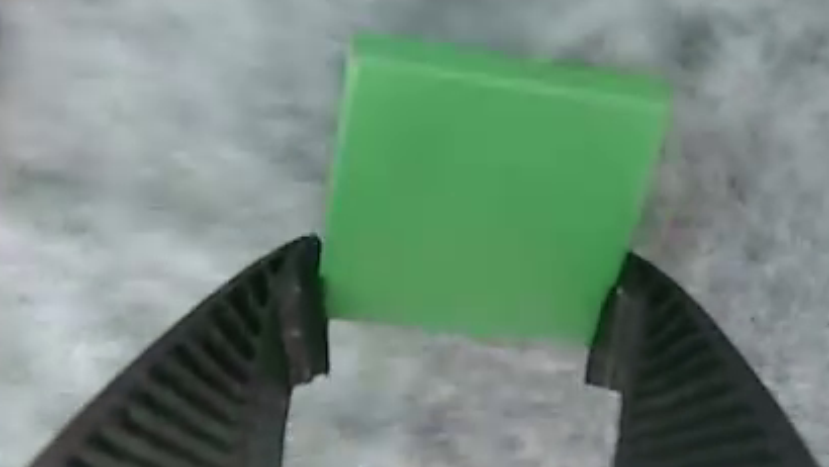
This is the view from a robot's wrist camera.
Q: What does the green square block measure across? In centimetres, please.
A: 3.8 cm
